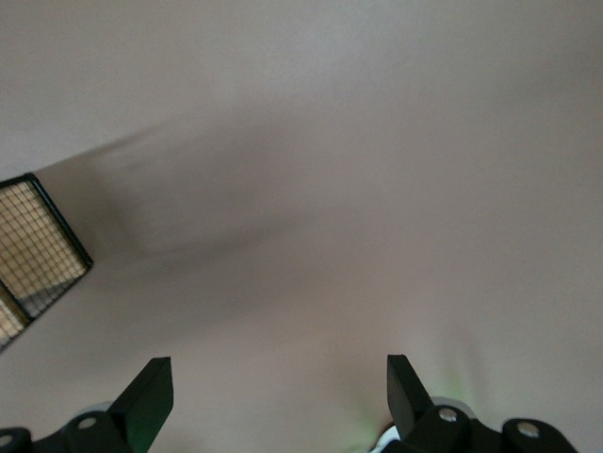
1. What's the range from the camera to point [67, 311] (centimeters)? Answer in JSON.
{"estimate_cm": 59}
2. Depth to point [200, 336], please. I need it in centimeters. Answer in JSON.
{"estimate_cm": 62}
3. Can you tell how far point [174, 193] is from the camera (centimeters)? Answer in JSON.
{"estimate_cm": 53}
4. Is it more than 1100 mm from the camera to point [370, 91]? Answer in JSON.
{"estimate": false}
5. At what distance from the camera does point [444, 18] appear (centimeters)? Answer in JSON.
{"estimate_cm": 46}
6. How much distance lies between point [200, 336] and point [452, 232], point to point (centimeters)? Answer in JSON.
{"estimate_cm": 45}
